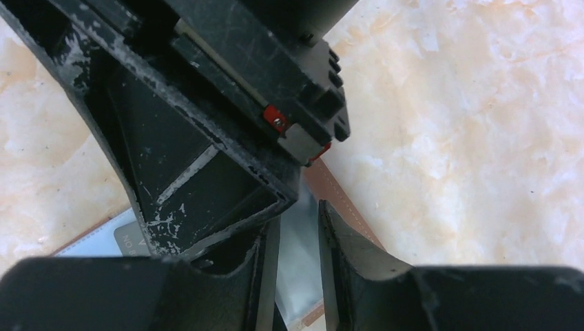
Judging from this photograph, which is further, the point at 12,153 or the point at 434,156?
the point at 434,156

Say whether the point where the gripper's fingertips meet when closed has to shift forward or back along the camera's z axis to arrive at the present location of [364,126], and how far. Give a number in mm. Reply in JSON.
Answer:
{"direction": "forward", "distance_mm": 25}

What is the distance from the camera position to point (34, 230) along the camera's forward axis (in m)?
0.134

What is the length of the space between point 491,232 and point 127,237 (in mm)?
211

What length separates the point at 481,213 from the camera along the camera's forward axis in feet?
0.618

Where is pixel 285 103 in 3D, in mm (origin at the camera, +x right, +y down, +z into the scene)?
(-2, -13, 63)

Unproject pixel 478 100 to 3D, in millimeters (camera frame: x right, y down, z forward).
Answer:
(118, -43, 193)

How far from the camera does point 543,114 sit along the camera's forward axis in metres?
0.204

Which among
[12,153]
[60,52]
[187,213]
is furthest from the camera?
[12,153]

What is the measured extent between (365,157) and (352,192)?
0.022 meters

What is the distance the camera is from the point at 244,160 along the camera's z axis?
0.228 feet

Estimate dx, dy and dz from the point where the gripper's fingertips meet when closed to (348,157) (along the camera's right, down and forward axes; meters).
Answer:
(0.030, -0.024, 0.021)

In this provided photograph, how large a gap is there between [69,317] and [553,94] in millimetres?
278

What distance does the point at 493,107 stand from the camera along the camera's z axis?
7.69 inches

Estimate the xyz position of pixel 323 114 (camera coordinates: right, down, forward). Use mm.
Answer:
(6, -12, 69)

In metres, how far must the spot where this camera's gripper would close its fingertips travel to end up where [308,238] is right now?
0.025

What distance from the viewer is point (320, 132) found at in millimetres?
66

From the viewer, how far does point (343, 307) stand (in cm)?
7.0

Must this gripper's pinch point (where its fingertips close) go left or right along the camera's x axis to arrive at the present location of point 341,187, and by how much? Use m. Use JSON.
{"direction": "right", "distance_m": 0.025}

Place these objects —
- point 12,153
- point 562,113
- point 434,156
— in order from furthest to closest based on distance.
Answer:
point 562,113
point 434,156
point 12,153

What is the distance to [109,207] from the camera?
142 mm

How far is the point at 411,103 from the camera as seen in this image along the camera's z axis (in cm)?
18.2

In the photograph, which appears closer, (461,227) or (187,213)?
(187,213)

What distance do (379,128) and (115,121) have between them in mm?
137

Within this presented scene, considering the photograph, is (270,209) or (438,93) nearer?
(270,209)

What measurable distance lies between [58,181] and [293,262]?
12.1cm

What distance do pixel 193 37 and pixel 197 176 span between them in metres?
0.040
